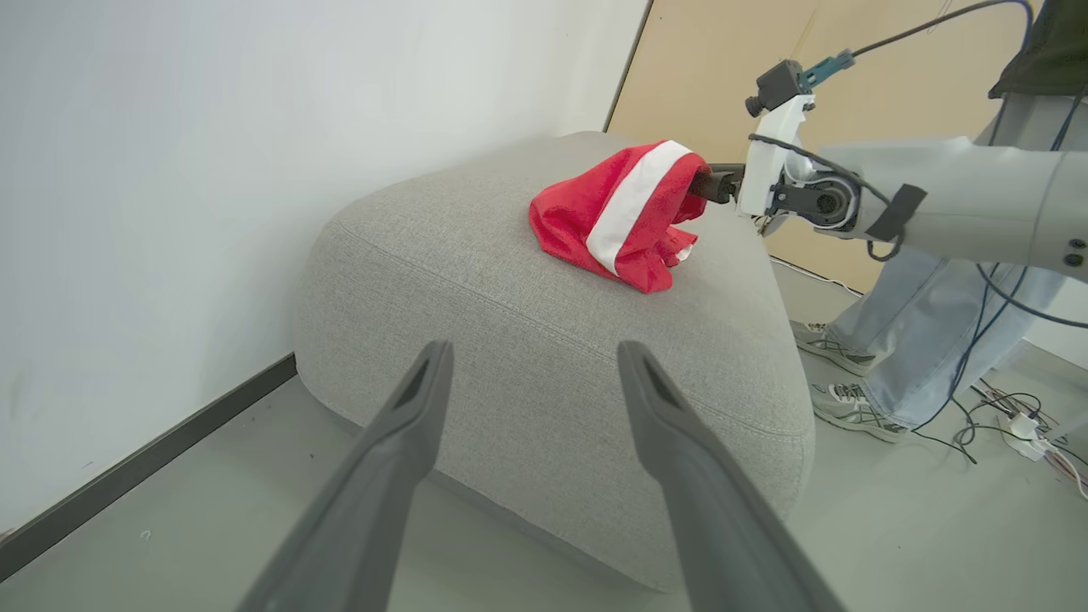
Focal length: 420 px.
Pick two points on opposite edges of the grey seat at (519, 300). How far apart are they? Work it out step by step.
Physical size ≈ 50.9 cm
Opposite edges: (352, 203), (809, 469)
Size in pixels = √((809 − 352)² + (469 − 203)²) = 529 px
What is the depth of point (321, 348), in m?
0.429
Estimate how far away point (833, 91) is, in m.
1.374
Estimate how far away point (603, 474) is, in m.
0.371
